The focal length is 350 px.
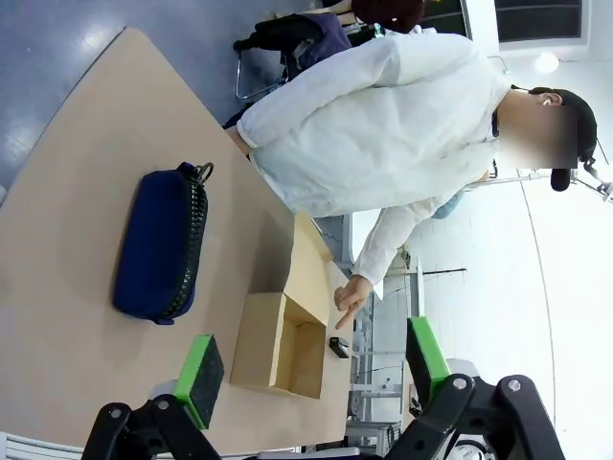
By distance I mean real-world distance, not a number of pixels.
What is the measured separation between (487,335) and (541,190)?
7.041ft

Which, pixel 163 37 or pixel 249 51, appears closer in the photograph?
pixel 163 37

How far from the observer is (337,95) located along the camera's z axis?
2.234ft

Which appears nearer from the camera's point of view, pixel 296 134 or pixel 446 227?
pixel 296 134

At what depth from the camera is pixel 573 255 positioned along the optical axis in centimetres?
352.8

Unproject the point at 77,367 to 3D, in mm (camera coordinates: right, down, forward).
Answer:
(-275, 158, 331)

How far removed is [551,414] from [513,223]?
2.49 metres

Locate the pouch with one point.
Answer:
(158, 244)

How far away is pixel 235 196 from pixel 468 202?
4.43m

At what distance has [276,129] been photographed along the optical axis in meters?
0.73

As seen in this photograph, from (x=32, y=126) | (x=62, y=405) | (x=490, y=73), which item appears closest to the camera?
(x=62, y=405)

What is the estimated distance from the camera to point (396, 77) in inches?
25.24

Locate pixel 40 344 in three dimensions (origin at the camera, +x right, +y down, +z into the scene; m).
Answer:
(-0.297, 0.121, 0.293)

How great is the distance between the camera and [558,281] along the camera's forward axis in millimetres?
3509

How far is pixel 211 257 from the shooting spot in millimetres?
600

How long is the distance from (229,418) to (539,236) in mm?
4545

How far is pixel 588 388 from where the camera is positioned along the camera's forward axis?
2843mm

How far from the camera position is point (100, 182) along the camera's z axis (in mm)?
397
